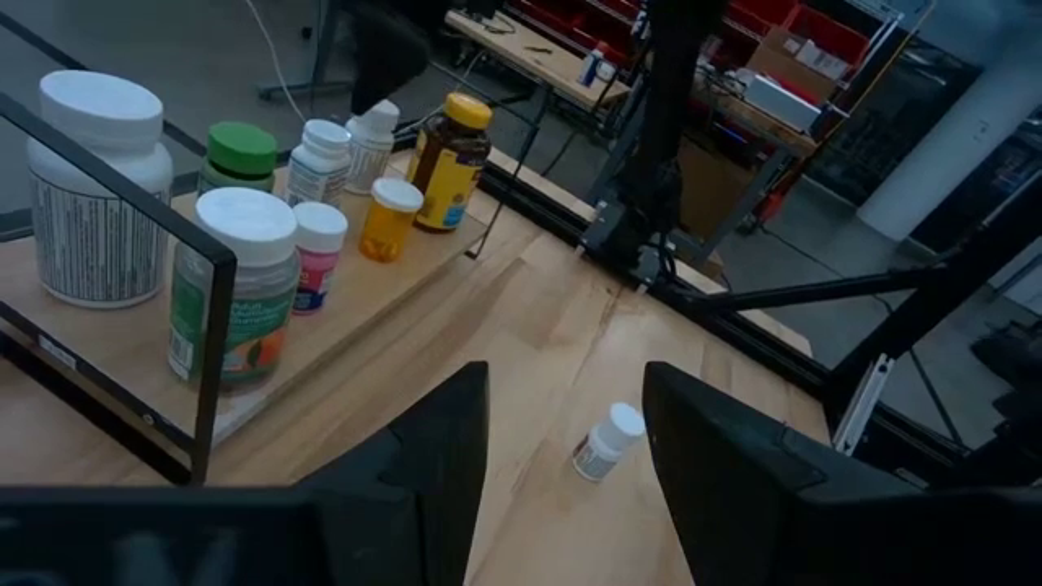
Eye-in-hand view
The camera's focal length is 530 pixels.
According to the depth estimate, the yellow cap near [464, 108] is 0.495 m from the camera.
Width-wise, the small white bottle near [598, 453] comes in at 0.032 m.
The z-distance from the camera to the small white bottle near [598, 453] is 0.445 m.
